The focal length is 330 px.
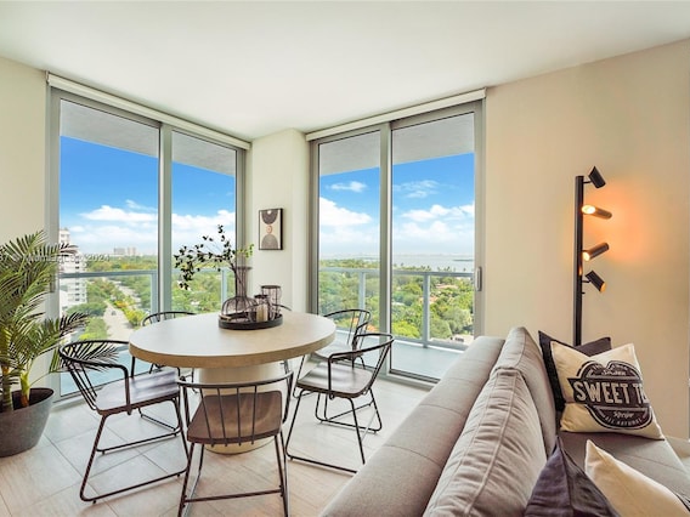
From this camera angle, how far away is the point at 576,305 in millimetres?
2322

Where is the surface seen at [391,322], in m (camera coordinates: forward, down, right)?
(3.51, 0.68, 0.50)

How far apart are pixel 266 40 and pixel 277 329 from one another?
1.91 metres

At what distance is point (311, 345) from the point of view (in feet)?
6.07

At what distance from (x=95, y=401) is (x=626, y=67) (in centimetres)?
397

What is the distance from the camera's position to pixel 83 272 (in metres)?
2.90

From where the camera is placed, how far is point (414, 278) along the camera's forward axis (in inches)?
137

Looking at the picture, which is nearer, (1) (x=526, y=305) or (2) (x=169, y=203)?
(1) (x=526, y=305)

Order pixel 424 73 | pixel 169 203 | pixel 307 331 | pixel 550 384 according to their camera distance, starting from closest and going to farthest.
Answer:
pixel 550 384
pixel 307 331
pixel 424 73
pixel 169 203

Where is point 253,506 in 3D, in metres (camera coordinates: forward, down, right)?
(1.68, 1.27, -0.47)

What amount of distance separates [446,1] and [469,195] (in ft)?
5.33

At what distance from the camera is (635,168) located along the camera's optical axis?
229 centimetres

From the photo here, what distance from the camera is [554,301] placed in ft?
8.36

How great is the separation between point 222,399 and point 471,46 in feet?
9.00

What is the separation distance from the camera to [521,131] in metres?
2.69

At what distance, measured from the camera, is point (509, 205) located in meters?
2.74

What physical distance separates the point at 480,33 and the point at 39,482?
3731mm

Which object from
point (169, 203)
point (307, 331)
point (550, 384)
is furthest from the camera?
point (169, 203)

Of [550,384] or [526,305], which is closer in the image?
[550,384]

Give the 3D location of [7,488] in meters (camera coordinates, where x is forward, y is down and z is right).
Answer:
(1.78, 1.25, -1.83)

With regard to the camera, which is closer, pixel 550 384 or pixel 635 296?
pixel 550 384

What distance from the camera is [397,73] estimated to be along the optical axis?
2576 millimetres

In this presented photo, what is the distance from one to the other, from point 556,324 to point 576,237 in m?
0.69
